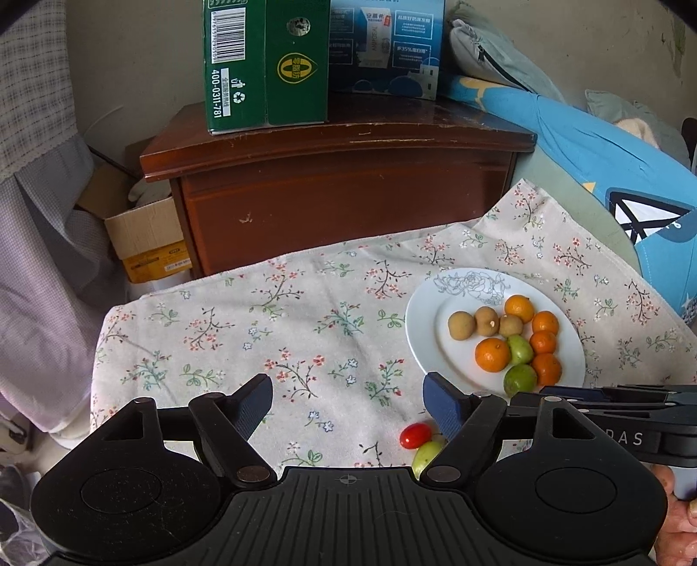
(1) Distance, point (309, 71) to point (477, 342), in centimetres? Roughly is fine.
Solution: 30
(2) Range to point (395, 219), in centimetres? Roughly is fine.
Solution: 41
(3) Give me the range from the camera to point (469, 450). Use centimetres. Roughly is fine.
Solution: 7
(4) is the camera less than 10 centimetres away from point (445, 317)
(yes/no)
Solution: No
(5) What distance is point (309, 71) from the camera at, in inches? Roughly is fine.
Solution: 9
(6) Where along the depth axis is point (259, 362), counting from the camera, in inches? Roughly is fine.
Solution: 11
